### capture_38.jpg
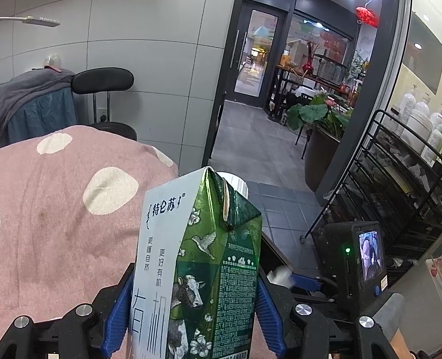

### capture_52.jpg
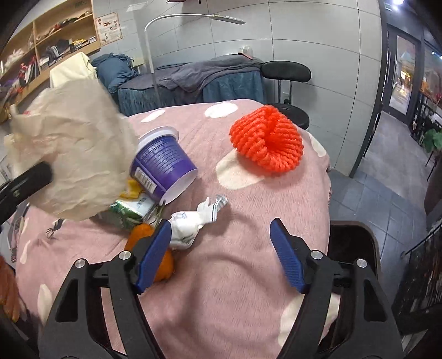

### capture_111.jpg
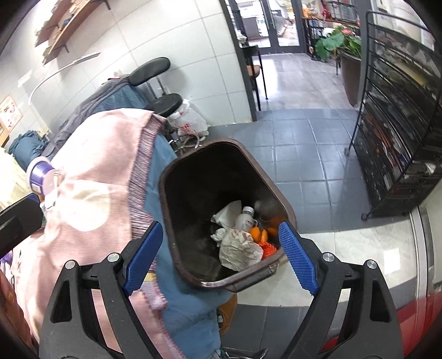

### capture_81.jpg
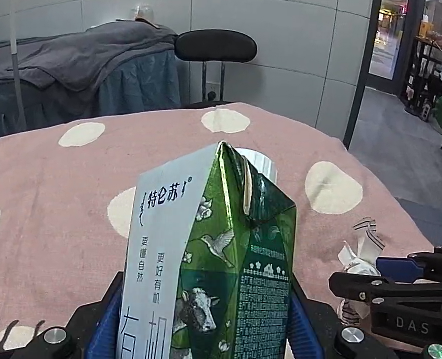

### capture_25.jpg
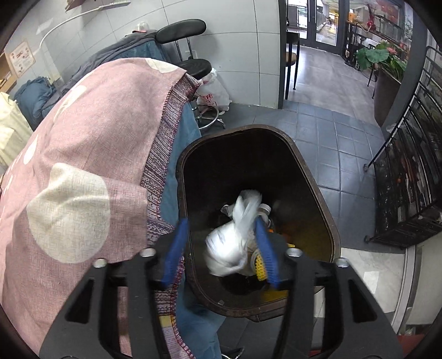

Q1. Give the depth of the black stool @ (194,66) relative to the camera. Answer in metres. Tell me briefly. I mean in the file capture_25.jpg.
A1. The depth is 0.751 metres.

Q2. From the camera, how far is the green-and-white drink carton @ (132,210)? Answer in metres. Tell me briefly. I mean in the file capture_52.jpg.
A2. The depth is 0.173 metres.

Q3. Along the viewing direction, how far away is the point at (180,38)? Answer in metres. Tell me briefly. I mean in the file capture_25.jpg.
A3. 0.754 metres from the camera.

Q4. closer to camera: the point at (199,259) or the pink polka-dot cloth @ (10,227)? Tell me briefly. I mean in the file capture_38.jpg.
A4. Looks like the point at (199,259).

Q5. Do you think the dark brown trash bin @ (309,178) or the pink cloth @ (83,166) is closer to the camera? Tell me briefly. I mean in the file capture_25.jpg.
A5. The pink cloth, I think.

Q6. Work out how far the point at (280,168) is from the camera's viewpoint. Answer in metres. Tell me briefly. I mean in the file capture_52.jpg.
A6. Roughly 0.162 metres from the viewpoint.

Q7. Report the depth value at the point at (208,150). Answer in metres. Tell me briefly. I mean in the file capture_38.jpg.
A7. Its depth is about 1.339 metres.

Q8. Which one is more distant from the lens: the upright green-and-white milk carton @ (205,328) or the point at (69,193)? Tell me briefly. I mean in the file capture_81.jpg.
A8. That would be the point at (69,193).

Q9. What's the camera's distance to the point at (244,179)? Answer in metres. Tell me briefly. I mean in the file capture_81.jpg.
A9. 0.083 metres.

